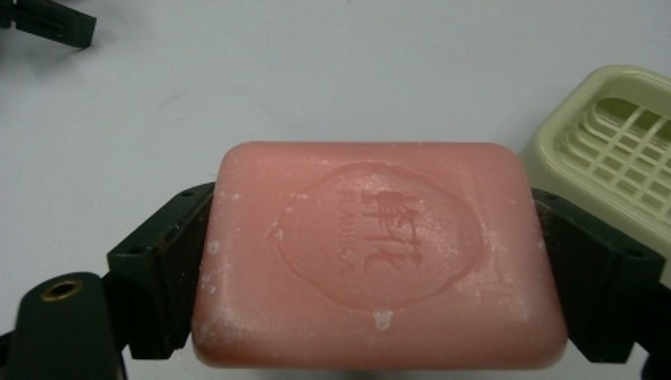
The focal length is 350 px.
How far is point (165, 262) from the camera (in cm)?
6.6
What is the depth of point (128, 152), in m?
0.192
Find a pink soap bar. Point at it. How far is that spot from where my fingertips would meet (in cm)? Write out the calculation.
Where the fingertips would meet: at (362, 209), depth ≈ 11.2 cm
Pink soap bar: at (375, 265), depth ≈ 7.0 cm
Ahead = object depth - fingertip depth = 7.0 - 11.2 = -4.2 cm
Right of the fingertips ≈ -0.1 cm
Down from the fingertips ≈ 0.9 cm
Straight-line distance = sqrt(ahead^2 + right^2 + down^2) = sqrt((-4.2)^2 + (-0.1)^2 + 0.9^2) = 4.3 cm
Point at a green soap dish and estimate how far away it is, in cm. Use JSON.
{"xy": [597, 152], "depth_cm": 15.5}
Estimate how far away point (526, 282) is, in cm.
6.9
